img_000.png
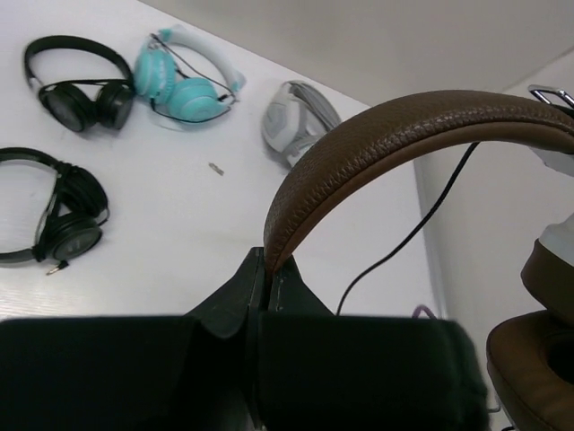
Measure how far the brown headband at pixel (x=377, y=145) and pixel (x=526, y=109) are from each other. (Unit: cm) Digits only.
4.6
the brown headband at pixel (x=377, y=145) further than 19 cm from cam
nope
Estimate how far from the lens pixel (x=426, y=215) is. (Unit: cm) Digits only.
88.6
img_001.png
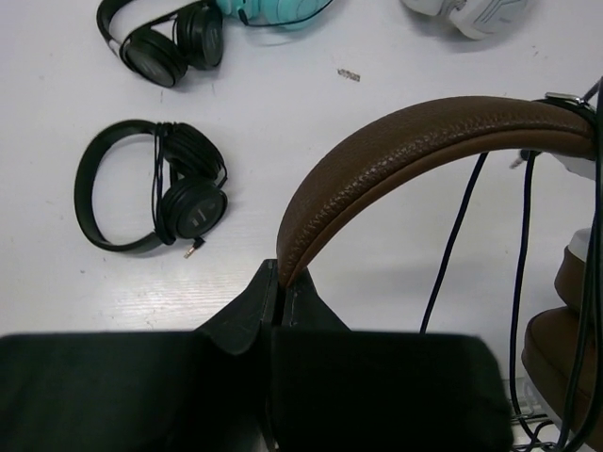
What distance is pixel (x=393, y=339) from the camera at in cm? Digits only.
3.4
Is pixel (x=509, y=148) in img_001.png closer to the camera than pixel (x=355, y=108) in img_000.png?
yep
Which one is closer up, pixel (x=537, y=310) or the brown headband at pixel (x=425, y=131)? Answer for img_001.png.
brown headband at pixel (x=425, y=131)
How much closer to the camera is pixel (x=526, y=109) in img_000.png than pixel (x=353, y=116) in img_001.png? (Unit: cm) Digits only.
35.6
